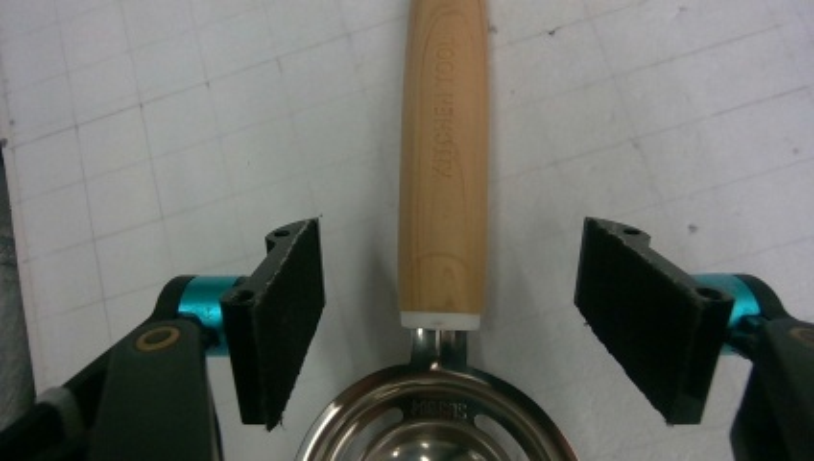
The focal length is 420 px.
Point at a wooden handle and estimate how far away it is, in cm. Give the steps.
Position in the image: (444, 118)
Edges: (403, 163), (487, 165)
Apparent size = √((487 - 403)² + (165 - 163)²) = 84 px
Physical size ≈ 2.1 cm
Distance from the camera = focal length · physical size / apparent size = 420 · 2.1 / 84 = 10.5 cm
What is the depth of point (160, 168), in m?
0.131
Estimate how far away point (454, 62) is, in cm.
10.8
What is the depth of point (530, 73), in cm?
12.3
